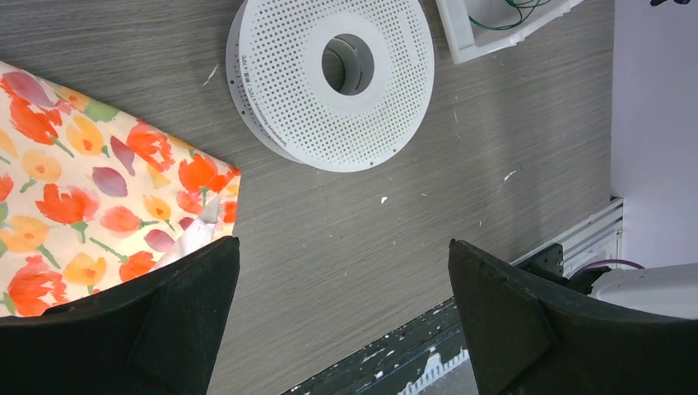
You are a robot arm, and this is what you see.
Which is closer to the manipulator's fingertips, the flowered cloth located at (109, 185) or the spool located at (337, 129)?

the spool

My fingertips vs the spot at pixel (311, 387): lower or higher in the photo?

higher

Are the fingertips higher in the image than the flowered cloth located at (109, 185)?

no

